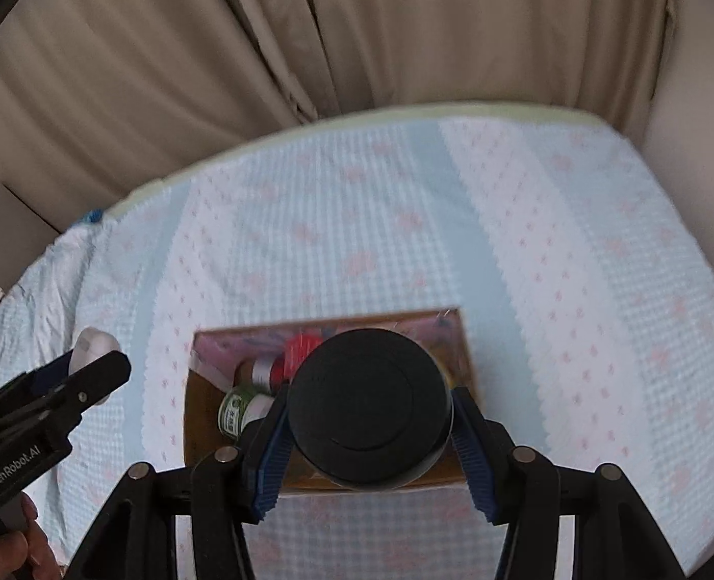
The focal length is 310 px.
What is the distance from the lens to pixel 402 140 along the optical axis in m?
0.568

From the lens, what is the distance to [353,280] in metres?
0.444

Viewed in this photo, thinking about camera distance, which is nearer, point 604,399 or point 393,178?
point 604,399

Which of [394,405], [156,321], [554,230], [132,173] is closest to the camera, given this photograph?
[394,405]

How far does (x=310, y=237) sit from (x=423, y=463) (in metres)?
0.442

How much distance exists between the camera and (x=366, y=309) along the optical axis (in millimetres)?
420

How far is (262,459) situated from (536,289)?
0.422 m

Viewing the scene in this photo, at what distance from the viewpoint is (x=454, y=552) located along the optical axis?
0.839 feet

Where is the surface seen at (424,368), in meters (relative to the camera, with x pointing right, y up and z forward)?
(0.022, -0.025, 0.097)

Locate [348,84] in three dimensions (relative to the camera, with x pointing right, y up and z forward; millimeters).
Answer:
(-28, 524, 677)

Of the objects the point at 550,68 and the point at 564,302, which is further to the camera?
the point at 550,68

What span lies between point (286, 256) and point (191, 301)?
0.604ft

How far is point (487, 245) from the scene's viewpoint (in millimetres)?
434

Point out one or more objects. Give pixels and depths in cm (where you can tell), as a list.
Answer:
- black-lidded jar [370,410]: 9.1 cm
- red-capped container [301,348]
- green-labelled bottle [237,412]: 32.2 cm

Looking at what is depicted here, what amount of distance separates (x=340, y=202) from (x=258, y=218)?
15.1 centimetres

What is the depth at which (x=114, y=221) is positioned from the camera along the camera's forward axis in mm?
674

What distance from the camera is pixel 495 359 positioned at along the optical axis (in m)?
0.361

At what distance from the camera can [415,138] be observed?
56.4cm
